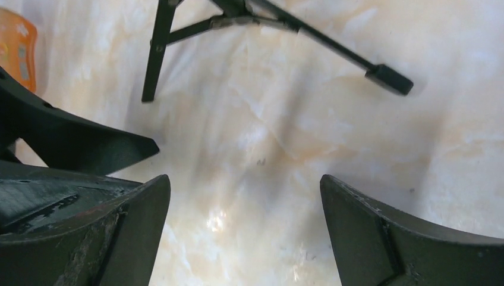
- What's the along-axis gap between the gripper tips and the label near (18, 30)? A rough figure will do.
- That'd be 8 inches.
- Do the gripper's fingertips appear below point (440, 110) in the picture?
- Yes.
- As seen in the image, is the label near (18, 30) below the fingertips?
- No.
